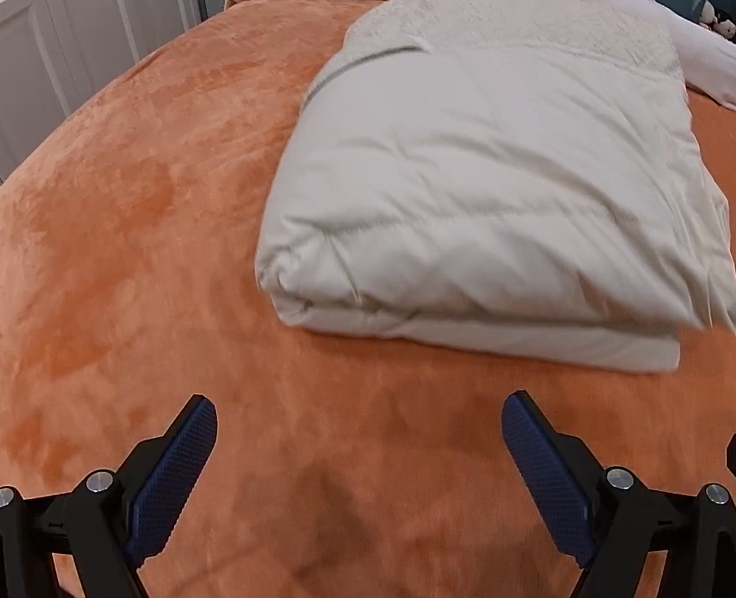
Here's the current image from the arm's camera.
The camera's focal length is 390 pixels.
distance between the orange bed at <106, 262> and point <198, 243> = 8.0 cm
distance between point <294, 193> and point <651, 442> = 24.4 cm
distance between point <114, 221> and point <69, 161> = 17.5 cm
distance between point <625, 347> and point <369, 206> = 16.6 cm
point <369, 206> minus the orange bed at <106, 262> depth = -9.8 cm
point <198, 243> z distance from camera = 26.4 cm
